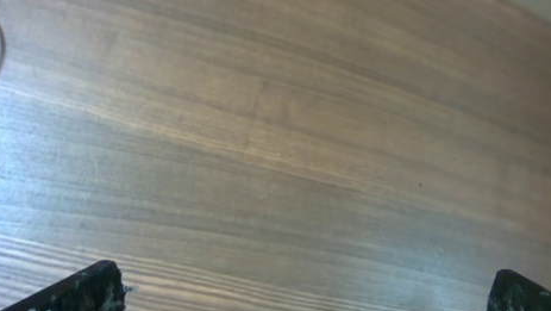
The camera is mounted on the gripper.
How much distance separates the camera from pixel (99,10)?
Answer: Around 0.424 m.
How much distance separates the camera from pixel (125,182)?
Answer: Around 0.394 m.
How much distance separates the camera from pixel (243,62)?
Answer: Around 0.457 m.
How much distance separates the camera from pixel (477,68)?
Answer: Around 0.564 m.
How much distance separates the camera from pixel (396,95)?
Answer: Around 0.510 m.
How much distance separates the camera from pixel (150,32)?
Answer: Around 0.434 m.
